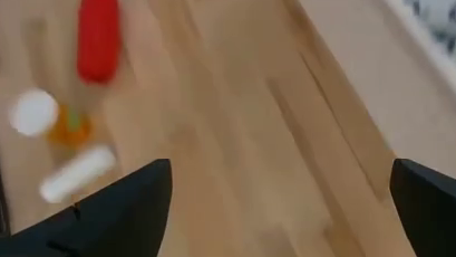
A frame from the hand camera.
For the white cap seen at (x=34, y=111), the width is 46 millimeters.
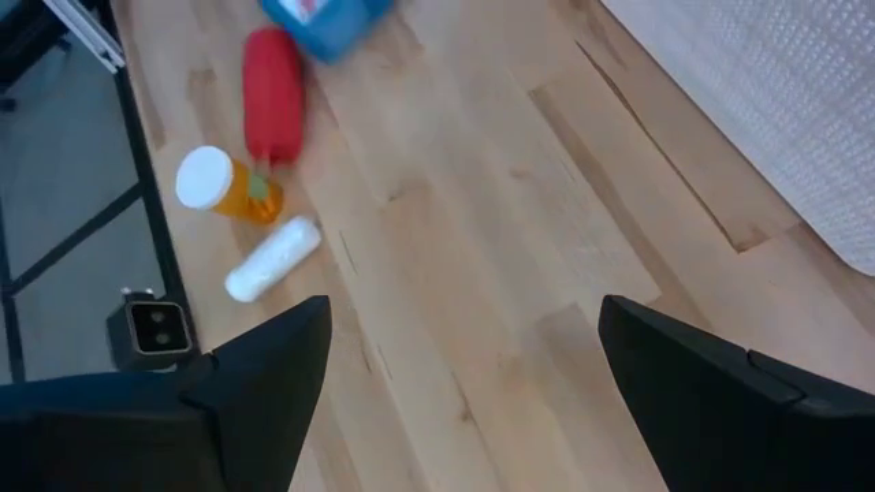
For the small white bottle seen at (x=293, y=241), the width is 30 millimeters.
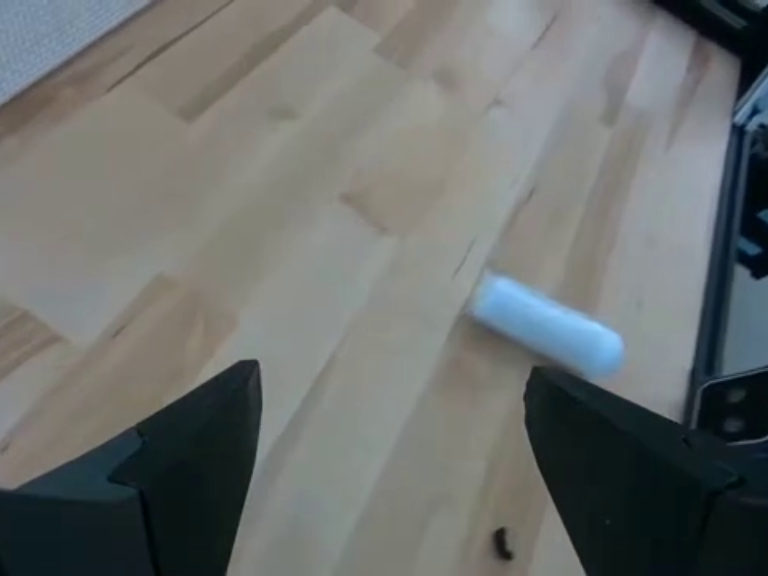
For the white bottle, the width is 27 millimeters.
